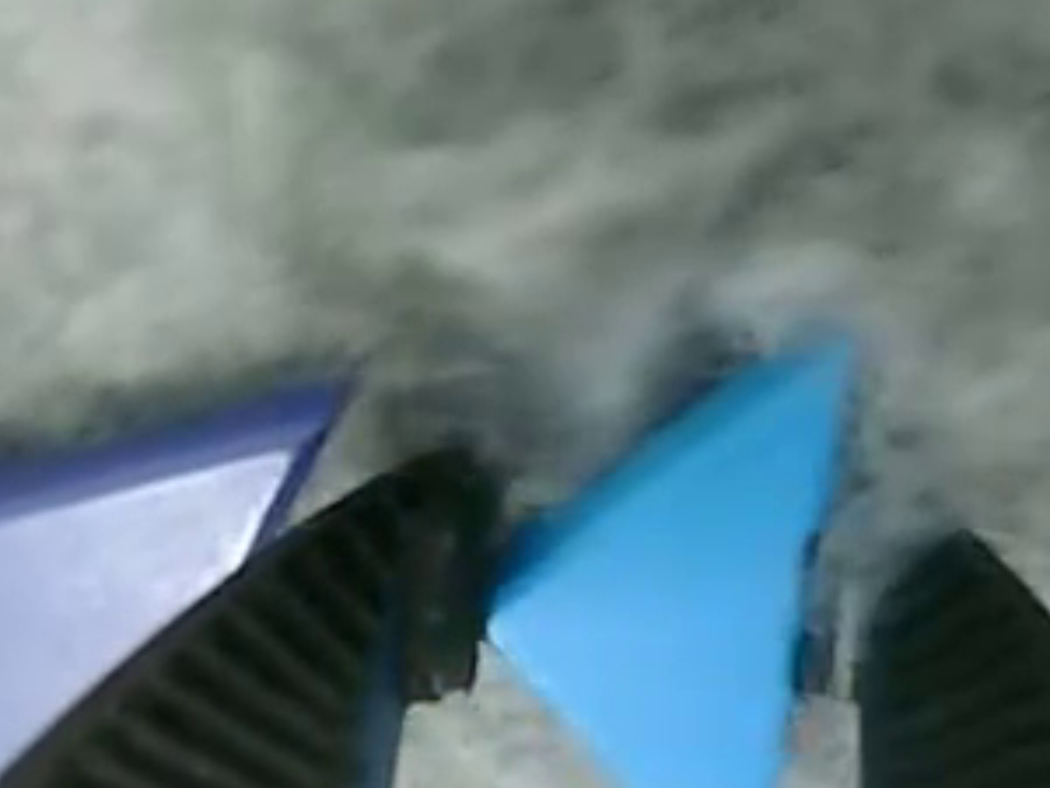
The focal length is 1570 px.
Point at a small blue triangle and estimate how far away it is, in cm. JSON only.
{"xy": [652, 600], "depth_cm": 11.3}
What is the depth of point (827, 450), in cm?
11.0
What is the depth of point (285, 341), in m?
0.12
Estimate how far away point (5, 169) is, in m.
0.11
